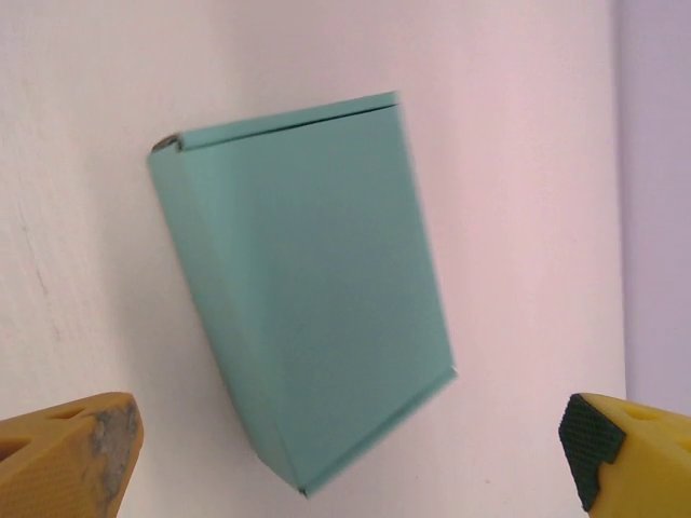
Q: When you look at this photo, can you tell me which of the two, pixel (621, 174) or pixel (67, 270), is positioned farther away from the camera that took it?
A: pixel (621, 174)
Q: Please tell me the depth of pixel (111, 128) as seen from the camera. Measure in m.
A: 0.162
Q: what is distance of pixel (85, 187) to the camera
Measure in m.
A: 0.158
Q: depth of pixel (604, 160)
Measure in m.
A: 0.427
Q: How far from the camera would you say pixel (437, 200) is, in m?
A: 0.276
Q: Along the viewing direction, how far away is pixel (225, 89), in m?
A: 0.188
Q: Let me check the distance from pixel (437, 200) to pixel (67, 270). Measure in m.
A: 0.207
